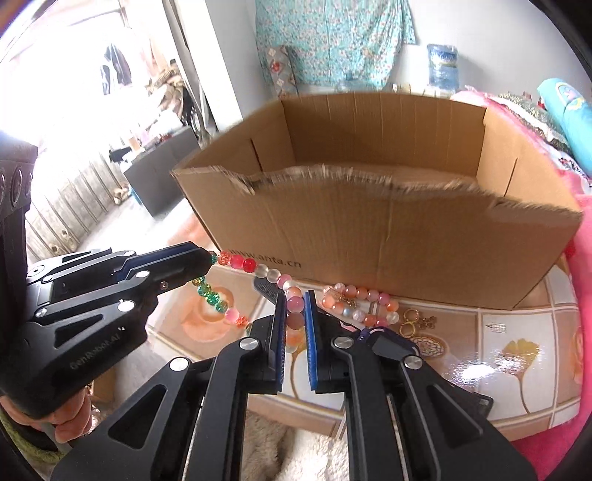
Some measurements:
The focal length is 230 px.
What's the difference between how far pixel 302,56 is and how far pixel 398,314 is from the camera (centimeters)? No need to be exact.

The camera's distance to pixel 302,56 is greater than its distance to pixel 398,314 by 129 cm.

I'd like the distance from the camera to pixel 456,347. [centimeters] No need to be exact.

In camera coordinates, pixel 456,347 has a depth of 13 cm.

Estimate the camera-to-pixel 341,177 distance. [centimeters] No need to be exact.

The camera sees pixel 341,177 at a depth of 11 cm.

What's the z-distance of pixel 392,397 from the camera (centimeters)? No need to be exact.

Measured from the camera, pixel 392,397 is 6 cm away.

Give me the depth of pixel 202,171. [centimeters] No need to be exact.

Pixel 202,171 sits 14 cm from the camera.

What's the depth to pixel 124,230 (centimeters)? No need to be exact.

Pixel 124,230 has a depth from the camera of 136 cm.

